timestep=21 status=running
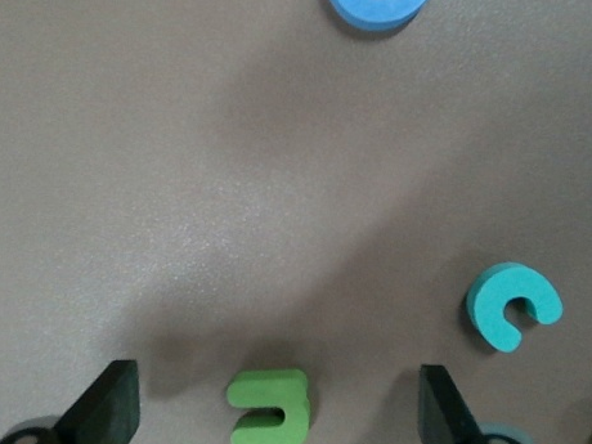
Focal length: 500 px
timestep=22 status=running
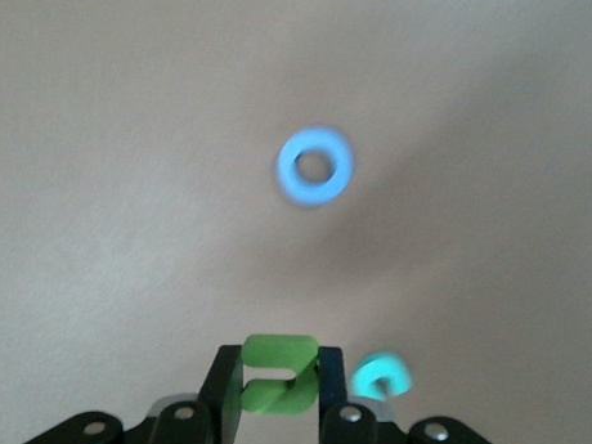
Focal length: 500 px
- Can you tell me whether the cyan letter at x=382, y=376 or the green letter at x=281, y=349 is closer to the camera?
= green letter
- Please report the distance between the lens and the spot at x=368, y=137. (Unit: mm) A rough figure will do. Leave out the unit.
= 212
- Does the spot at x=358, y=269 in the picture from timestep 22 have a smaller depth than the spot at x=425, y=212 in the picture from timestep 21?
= Nope.
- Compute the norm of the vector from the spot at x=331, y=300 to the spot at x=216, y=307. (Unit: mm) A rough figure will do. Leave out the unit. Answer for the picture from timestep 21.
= 35
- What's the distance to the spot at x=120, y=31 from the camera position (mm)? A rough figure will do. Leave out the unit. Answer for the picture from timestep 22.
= 206
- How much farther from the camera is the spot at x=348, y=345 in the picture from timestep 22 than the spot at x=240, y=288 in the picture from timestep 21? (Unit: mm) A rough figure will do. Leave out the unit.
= 71
